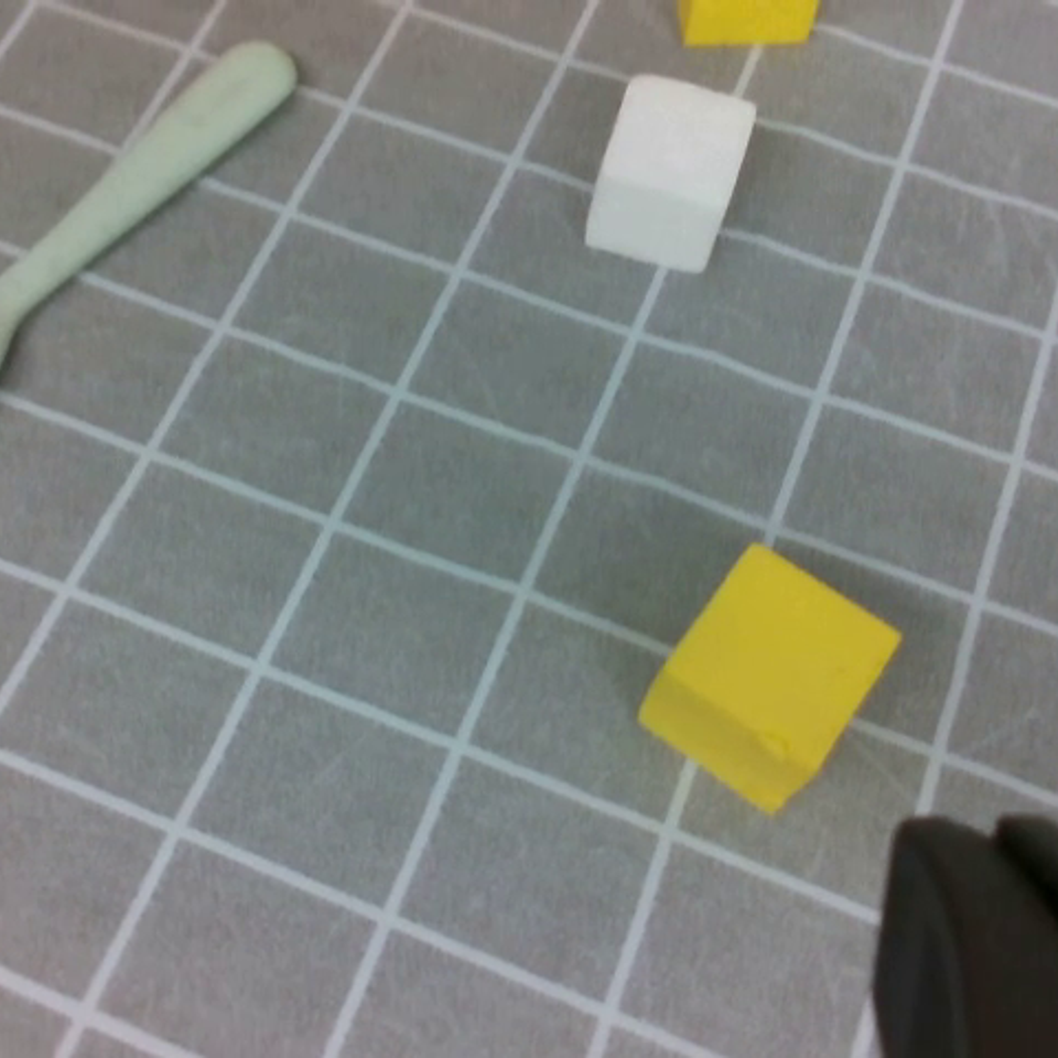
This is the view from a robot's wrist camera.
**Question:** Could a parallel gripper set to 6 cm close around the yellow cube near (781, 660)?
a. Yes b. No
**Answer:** a

